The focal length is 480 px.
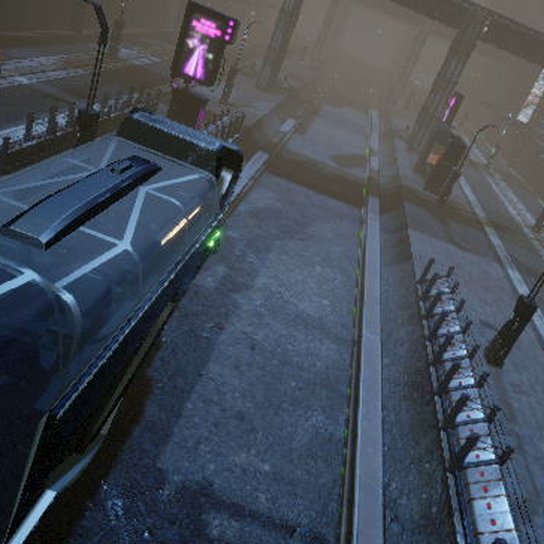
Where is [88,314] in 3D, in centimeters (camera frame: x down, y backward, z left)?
(54, -740, 254)

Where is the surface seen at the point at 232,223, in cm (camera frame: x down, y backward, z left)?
(-210, -2000, 153)

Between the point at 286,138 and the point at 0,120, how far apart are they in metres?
17.7

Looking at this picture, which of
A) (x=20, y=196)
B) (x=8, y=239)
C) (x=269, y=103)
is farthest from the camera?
(x=269, y=103)

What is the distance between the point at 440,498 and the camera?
35.5 feet

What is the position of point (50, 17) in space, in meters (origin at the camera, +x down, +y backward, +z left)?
(-16.53, -31.04, 14.14)

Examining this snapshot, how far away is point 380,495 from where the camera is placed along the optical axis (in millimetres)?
10607

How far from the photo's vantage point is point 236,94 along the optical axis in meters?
34.0

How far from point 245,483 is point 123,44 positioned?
33.9 meters

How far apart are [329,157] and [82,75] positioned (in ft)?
51.4

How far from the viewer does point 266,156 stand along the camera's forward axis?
26.1m

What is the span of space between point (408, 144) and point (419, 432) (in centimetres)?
3215

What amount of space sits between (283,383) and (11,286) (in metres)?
9.52

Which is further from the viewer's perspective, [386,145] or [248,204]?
[386,145]

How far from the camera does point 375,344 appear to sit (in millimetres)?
14901

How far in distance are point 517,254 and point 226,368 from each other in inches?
757

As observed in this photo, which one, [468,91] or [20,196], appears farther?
[468,91]

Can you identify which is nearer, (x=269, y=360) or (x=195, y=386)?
(x=195, y=386)

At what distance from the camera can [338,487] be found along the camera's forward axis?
11376 mm

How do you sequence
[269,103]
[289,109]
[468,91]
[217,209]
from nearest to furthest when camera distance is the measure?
[217,209] → [269,103] → [289,109] → [468,91]

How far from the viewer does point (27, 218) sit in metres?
6.40

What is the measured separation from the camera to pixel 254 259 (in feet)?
59.9

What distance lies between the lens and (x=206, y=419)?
11.9 m
